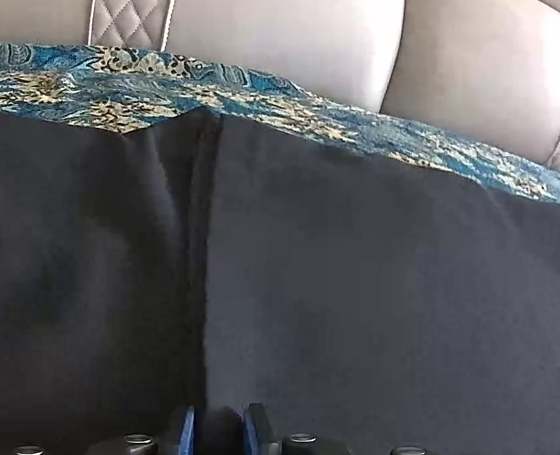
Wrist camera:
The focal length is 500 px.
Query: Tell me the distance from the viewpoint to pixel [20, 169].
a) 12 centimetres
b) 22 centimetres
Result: b
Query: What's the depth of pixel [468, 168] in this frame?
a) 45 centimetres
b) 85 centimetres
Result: a
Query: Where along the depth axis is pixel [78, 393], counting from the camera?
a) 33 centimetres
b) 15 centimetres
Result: b
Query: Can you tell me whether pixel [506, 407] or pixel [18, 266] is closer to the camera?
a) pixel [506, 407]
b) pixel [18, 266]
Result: b
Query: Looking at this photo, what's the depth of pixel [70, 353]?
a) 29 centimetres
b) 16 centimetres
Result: b
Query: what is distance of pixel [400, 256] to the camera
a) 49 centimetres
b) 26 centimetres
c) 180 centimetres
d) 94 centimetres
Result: b
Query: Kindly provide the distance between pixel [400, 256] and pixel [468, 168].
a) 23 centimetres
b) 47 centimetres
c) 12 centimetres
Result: a
